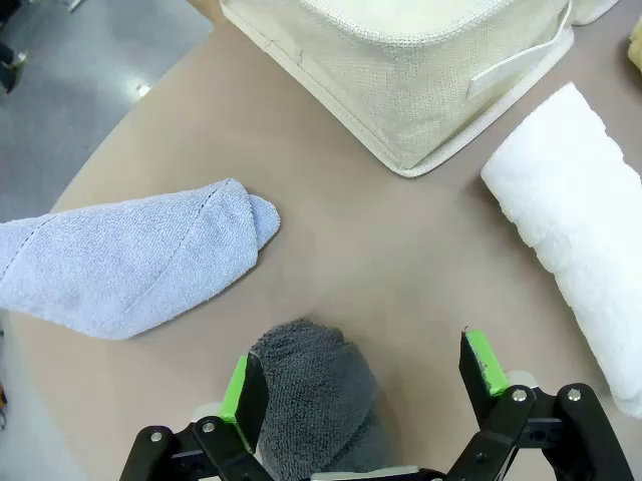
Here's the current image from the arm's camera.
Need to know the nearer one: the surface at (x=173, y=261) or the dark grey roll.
the dark grey roll
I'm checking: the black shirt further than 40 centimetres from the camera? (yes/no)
black shirt not found
